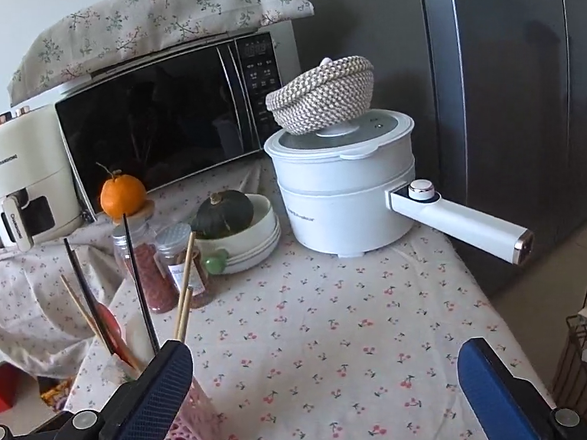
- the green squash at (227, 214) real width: 101mm.
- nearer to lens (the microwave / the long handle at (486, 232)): The long handle.
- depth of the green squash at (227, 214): 567mm.
